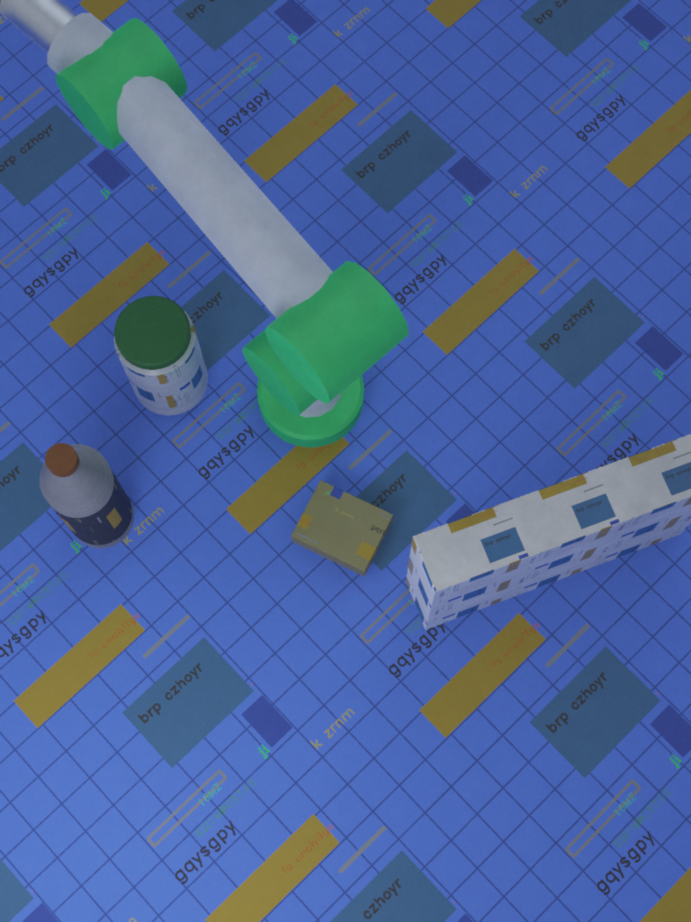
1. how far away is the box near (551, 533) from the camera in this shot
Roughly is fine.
1.3 meters.
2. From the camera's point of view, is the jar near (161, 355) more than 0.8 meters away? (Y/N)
Y.
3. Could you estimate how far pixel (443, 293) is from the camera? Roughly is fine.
1.6 meters.
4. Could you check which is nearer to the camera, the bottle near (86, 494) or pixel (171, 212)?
The bottle near (86, 494).
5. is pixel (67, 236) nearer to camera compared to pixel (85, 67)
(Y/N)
N.
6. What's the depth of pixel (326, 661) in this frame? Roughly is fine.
1.5 meters.
